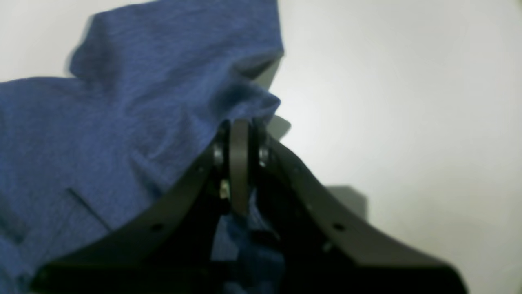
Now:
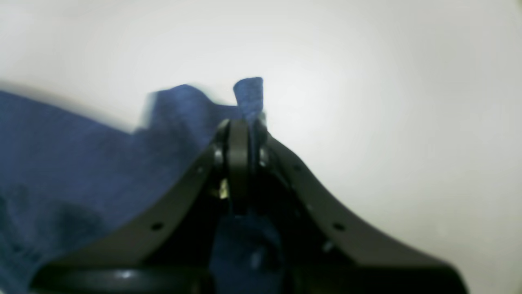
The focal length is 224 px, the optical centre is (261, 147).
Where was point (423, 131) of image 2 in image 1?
hidden
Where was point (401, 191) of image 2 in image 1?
hidden
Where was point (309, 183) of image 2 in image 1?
on the gripper
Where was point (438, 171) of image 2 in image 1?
hidden
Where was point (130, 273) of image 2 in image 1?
on the gripper
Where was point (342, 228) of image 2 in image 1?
on the gripper
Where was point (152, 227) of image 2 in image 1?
on the gripper
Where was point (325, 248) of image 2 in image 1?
on the gripper
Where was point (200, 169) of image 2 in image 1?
on the gripper
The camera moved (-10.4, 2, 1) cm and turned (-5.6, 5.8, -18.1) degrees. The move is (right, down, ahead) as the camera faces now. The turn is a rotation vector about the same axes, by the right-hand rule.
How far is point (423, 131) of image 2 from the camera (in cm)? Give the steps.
In image 1: hidden, so can't triangulate
Depth by eye ≈ 15.0 cm
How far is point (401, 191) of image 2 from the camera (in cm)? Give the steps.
In image 1: hidden, so can't triangulate
Depth by eye ≈ 15.3 cm
